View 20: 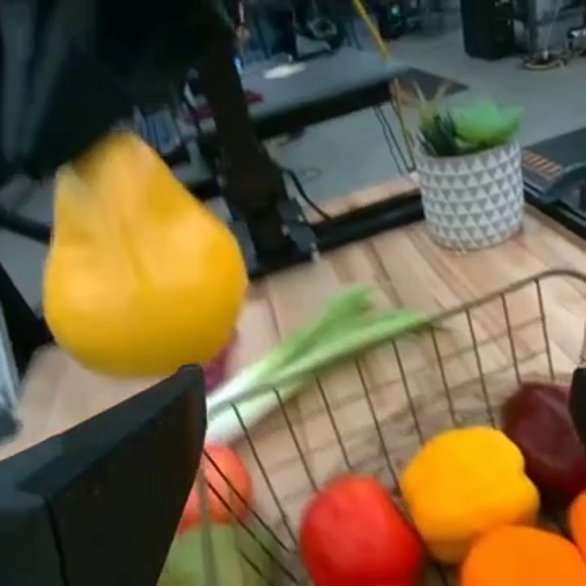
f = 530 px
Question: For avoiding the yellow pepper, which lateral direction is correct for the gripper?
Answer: left

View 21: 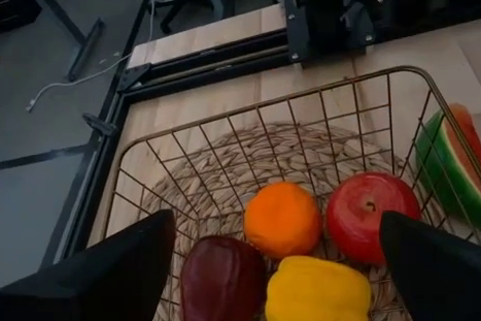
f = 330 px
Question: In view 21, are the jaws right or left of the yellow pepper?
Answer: left

